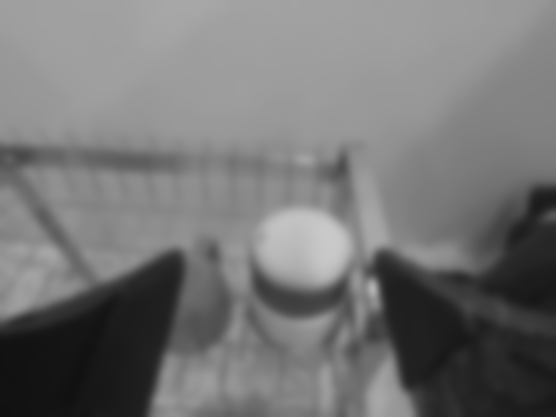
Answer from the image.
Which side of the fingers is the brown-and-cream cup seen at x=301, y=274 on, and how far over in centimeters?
1.3 centimetres right.
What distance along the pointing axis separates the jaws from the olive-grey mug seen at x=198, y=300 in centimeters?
1.9 centimetres.
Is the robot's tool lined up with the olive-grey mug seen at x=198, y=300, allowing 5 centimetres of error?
No.
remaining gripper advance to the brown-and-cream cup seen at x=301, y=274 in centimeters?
2.0 centimetres.
